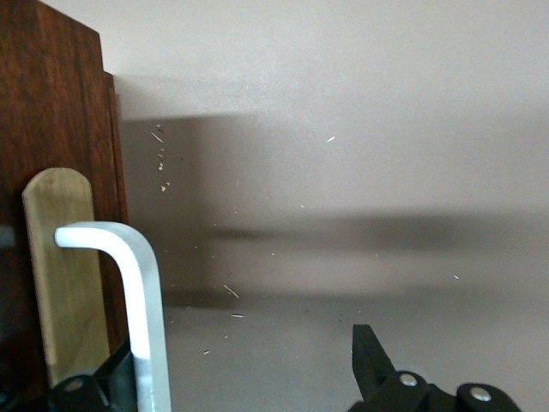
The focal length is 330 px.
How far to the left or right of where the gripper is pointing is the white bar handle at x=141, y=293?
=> The lateral move that lines the hand up with the white bar handle at x=141, y=293 is 0.04 meters left.
